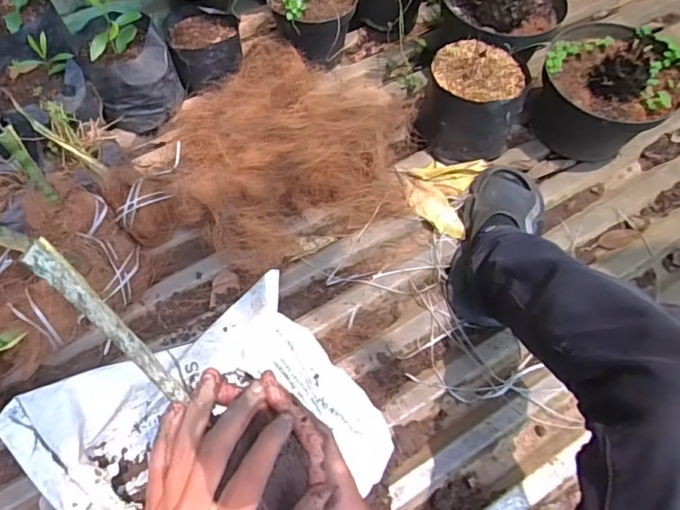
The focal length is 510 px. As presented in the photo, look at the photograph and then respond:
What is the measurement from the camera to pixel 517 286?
60.7 cm

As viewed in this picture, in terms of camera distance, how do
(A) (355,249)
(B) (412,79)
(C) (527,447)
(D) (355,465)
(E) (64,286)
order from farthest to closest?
(B) (412,79), (A) (355,249), (C) (527,447), (D) (355,465), (E) (64,286)

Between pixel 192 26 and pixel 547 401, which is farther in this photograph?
pixel 192 26

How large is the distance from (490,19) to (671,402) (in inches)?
28.19

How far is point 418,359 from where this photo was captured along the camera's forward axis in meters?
0.770

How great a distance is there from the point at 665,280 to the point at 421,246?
0.388 m

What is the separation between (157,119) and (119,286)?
0.342 metres

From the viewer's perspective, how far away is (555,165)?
0.919 metres

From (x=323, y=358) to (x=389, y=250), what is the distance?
0.223 metres

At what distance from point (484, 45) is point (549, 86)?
13.2 centimetres

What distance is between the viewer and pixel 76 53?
79.1 centimetres

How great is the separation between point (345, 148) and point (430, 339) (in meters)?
0.331

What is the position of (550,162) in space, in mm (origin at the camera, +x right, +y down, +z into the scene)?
(370, -165, 920)

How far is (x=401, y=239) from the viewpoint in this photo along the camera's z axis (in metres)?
0.853

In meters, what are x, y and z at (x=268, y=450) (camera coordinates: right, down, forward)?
(-0.043, 0.115, 0.305)

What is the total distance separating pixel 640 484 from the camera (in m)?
0.357

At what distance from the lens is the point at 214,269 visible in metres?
0.782

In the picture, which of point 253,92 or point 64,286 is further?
point 253,92

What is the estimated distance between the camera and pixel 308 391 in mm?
668

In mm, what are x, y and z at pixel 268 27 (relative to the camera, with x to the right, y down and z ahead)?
(-152, -478, 1022)

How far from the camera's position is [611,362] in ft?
1.397

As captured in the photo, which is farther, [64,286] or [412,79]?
[412,79]

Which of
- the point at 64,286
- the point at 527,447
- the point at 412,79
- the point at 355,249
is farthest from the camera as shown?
the point at 412,79
